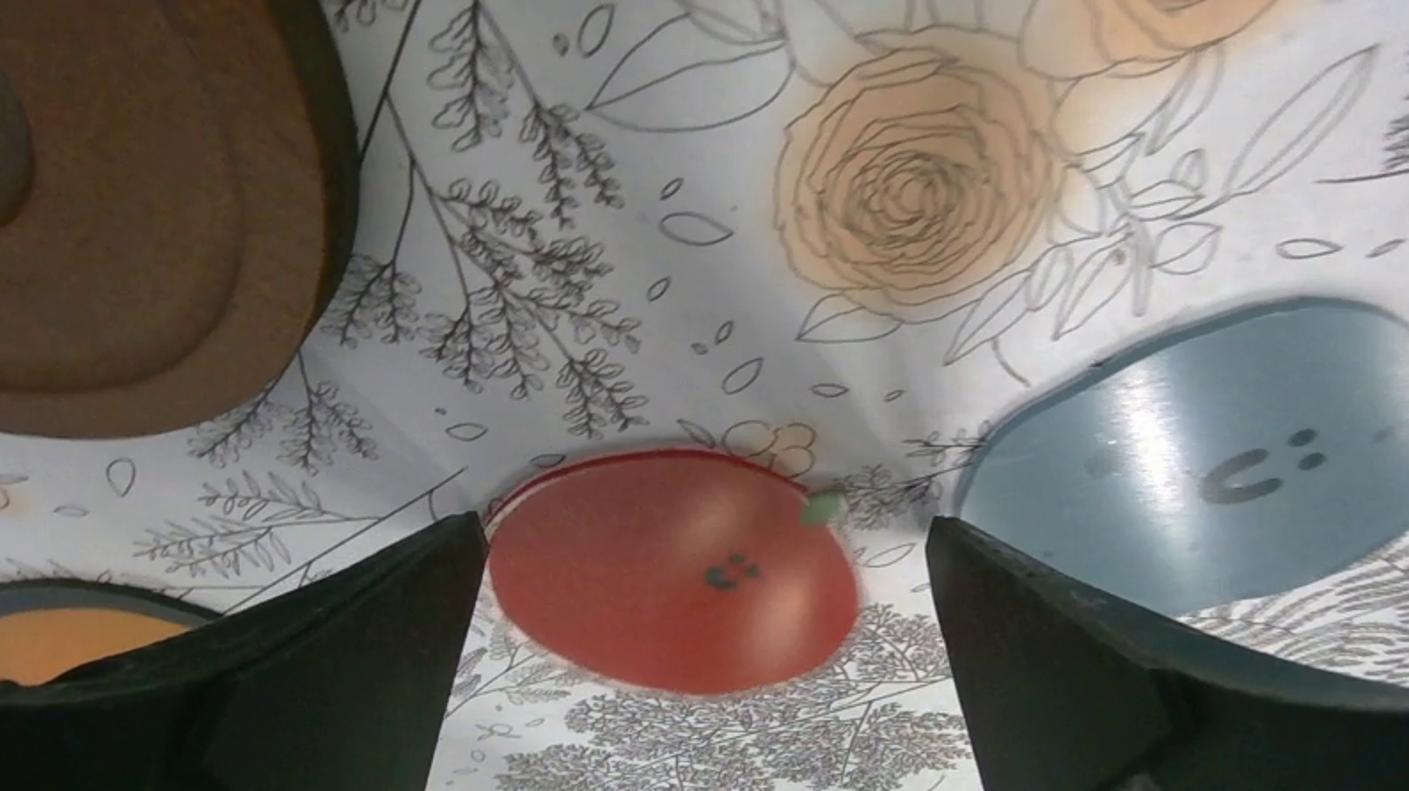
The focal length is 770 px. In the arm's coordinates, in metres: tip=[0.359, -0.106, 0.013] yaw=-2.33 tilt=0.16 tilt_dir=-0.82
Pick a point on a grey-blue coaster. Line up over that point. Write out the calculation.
Grey-blue coaster: pixel (1244, 453)
Going straight down, the gripper lands at: (702, 523)
Offset right in the picture ≈ 0.098 m
Offset up in the picture ≈ 0.020 m
Picture right, in the arm's axes = (cos(yaw), sin(yaw)) = (cos(-2.33), sin(-2.33)) = (-0.688, -0.725)
Picture up, in the arm's axes = (-sin(yaw), cos(yaw)) = (0.725, -0.688)
Move = offset right × picture right + offset up × picture up = 0.098 × (-0.688, -0.725) + 0.020 × (0.725, -0.688) = (-0.053, -0.085) m
Goal = tip + move = (0.359, -0.106) + (-0.053, -0.085) = (0.306, -0.191) m
Distance to move = √((-0.053)² + (-0.085)²) = 0.100 m
Lined up already (within 0.02 m)? 0.100 ≥ 0.02, so no
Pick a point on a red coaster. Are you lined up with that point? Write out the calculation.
Red coaster: pixel (664, 577)
Going straight down, the gripper lands at: (702, 523)
Offset right in the picture ≈ -0.009 m
Offset up in the picture ≈ -0.017 m
Picture right, in the arm's axes = (cos(yaw), sin(yaw)) = (cos(-2.33), sin(-2.33)) = (-0.688, -0.725)
Picture up, in the arm's axes = (-sin(yaw), cos(yaw)) = (0.725, -0.688)
Move = offset right × picture right + offset up × picture up = -0.009 × (-0.688, -0.725) + (-0.017) × (0.725, -0.688) = (-0.006, 0.018) m
Goal = tip + move = (0.359, -0.106) + (-0.006, 0.018) = (0.353, -0.088) m
Distance to move = √((-0.006)² + 0.018²) = 0.019 m
Lined up (within 0.02 m)? 0.019 < 0.02, so yes
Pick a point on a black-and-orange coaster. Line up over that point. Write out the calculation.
Black-and-orange coaster: pixel (38, 625)
Going straight down, the gripper lands at: (702, 523)
Offset right in the picture ≈ -0.154 m
Offset up in the picture ≈ -0.036 m
Picture right, in the arm's axes = (cos(yaw), sin(yaw)) = (cos(-2.33), sin(-2.33)) = (-0.688, -0.725)
Picture up, in the arm's axes = (-sin(yaw), cos(yaw)) = (0.725, -0.688)
Move = offset right × picture right + offset up × picture up = -0.154 × (-0.688, -0.725) + (-0.036) × (0.725, -0.688) = (0.080, 0.136) m
Goal = tip + move = (0.359, -0.106) + (0.080, 0.136) = (0.439, 0.030) m
Distance to move = √(0.080² + 0.136²) = 0.158 m
Lined up already (within 0.02 m)? 0.158 ≥ 0.02, so no
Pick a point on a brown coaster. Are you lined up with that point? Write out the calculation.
Brown coaster: pixel (158, 194)
Going straight down, the gripper lands at: (702, 523)
Offset right in the picture ≈ -0.070 m
Offset up in the picture ≈ 0.072 m
Picture right, in the arm's axes = (cos(yaw), sin(yaw)) = (cos(-2.33), sin(-2.33)) = (-0.688, -0.725)
Picture up, in the arm's axes = (-sin(yaw), cos(yaw)) = (0.725, -0.688)
Move = offset right × picture right + offset up × picture up = -0.070 × (-0.688, -0.725) + 0.072 × (0.725, -0.688) = (0.100, 0.001) m
Goal = tip + move = (0.359, -0.106) + (0.100, 0.001) = (0.459, -0.105) m
Distance to move = √(0.100² + 0.001²) = 0.100 m
Lined up (within 0.02 m)? 0.100 ≥ 0.02, so no
